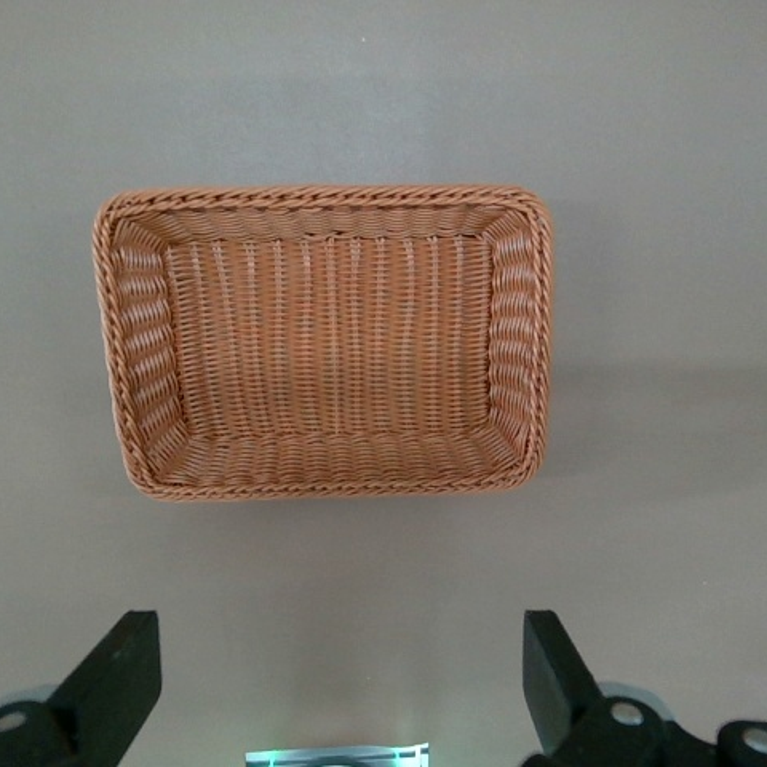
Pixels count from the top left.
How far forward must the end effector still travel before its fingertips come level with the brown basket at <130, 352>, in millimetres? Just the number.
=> 319
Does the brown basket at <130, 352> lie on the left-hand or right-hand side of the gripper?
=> left
